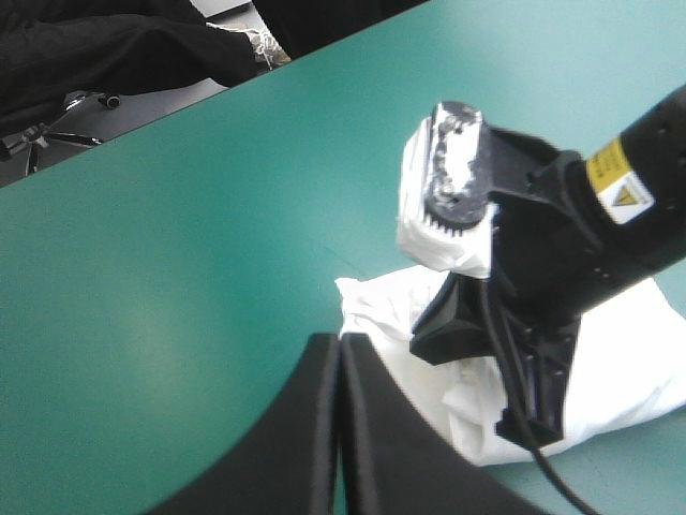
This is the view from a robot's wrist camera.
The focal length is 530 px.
From the camera's point of view, is the spot at (x=301, y=295) or the T-shirt seen at (x=632, y=366) farther away?
The spot at (x=301, y=295).
Distance from camera: which is greater, the spot at (x=397, y=415) or the spot at (x=170, y=240)?
The spot at (x=170, y=240).
Tell which is farther away: the spot at (x=465, y=241) or the spot at (x=129, y=42).
The spot at (x=129, y=42).
Estimate the camera's range to the spot at (x=480, y=428).
Around 400 mm.
What's the length of the vector from the spot at (x=397, y=415) to the T-shirt seen at (x=632, y=366)?
Around 394 mm.
Let me know the depth of the spot at (x=203, y=16).
Around 1841 mm.
